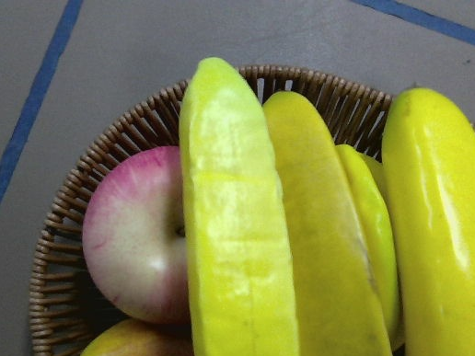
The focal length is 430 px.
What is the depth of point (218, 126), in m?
0.14
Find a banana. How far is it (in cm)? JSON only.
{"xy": [443, 197], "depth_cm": 15.0}
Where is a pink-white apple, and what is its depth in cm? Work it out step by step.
Position in the image: (133, 225)
Opposite edges: (129, 157), (138, 318)
Size in pixels = √((138 - 129)² + (318 - 157)²) = 161 px
True size ≈ 6.8 cm
Depth = focal length × true size / size in pixels = 430 × 6.8 / 161 = 18.2 cm
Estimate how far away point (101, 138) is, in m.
0.21
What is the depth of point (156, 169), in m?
0.17
